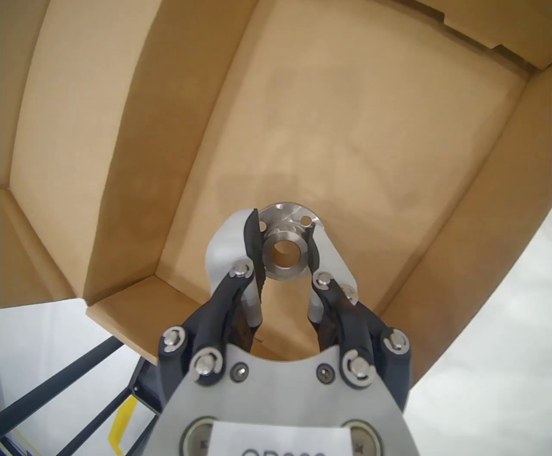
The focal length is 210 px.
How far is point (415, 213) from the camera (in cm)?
15.2
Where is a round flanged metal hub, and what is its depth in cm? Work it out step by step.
Position in the image: (284, 222)
Endpoints: (289, 202), (296, 278)
Apparent size = sqrt((296 - 289)**2 + (278 - 202)**2) = 76 px
Real size ~ 5.0 cm
Distance = focal length * real size / apparent size = 210 * 5.0 / 76 = 13.8 cm
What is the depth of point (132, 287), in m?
0.172
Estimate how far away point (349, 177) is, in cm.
16.0
